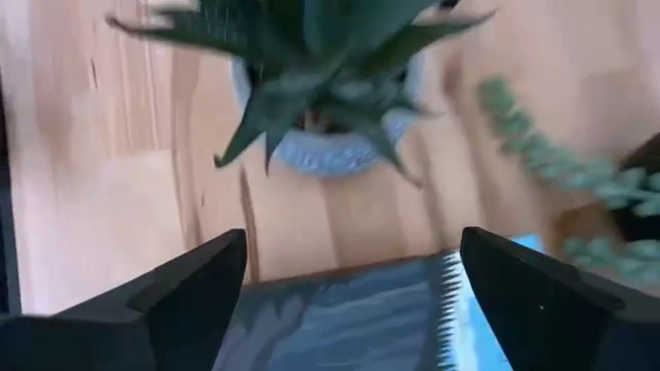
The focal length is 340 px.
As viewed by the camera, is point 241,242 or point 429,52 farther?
point 429,52

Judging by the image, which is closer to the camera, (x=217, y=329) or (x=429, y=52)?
(x=217, y=329)

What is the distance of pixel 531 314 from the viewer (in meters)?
0.08

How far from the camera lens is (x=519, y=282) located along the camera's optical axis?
0.262 feet

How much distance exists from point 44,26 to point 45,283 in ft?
0.54

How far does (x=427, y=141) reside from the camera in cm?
21.4

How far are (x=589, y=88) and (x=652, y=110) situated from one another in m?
0.04

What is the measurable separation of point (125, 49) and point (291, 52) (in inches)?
6.15

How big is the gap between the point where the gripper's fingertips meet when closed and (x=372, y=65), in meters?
0.07

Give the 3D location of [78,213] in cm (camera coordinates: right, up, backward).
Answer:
(-15.3, -1.7, -20.3)

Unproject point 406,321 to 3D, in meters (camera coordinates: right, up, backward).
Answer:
(0.042, -0.072, -0.177)

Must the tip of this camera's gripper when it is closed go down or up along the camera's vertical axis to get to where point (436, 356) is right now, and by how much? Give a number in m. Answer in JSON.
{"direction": "down", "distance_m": 0.071}

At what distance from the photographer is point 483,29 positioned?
0.735 feet

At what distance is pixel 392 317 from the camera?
177 mm

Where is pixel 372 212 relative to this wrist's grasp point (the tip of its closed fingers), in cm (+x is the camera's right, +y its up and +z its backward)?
(1.7, 0.2, -9.8)

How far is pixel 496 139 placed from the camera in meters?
0.21

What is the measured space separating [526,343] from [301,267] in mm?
140

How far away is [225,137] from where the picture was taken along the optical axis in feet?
0.69

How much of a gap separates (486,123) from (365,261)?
0.391 ft

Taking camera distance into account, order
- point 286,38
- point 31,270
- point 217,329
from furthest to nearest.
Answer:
point 31,270, point 286,38, point 217,329

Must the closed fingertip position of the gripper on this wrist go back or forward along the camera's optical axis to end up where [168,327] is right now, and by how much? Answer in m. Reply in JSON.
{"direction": "back", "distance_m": 0.049}

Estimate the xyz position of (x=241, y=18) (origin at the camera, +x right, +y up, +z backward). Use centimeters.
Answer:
(-3.1, 6.1, -11.9)

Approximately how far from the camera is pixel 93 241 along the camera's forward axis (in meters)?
0.20

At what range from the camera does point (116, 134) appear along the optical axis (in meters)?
0.21

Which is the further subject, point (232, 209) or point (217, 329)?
point (232, 209)

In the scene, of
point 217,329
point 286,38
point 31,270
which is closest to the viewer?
point 217,329

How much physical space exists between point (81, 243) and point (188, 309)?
7.12 inches
